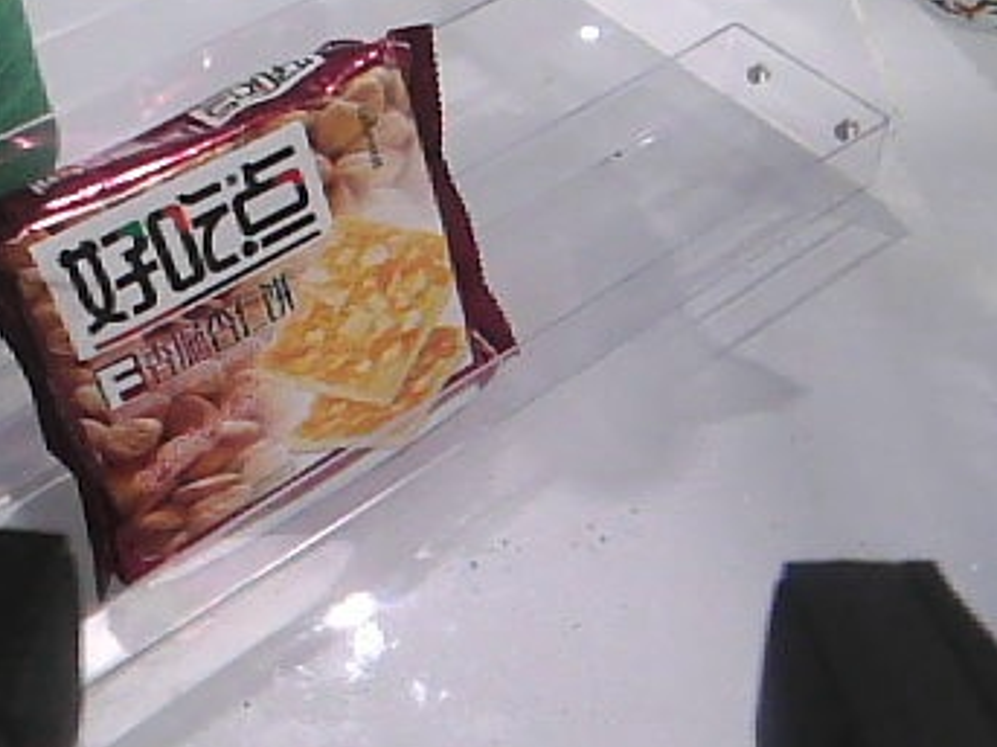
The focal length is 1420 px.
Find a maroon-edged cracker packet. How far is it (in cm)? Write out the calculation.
Position in the image: (239, 303)
Opposite edges: (37, 404), (456, 197)
Apparent span = √((456 - 37)² + (404 - 197)²) = 467 px
Real span ≈ 13.3 cm
Distance from the camera = focal length × real span / apparent span = 1420 × 13.3 / 467 = 40.4 cm
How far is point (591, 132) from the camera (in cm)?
55.9
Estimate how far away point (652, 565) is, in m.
0.42
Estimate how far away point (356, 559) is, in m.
0.43
